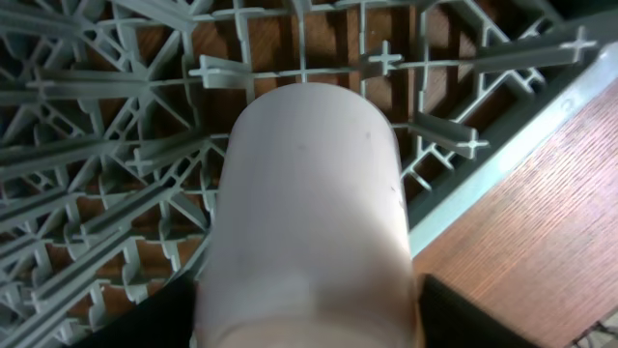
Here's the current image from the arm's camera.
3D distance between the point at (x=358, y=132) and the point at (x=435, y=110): 15 cm
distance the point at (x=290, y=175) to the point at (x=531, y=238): 24 cm
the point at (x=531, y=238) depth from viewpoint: 24 cm
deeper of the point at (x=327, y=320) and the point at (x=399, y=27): the point at (x=399, y=27)
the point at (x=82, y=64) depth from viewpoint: 21 cm
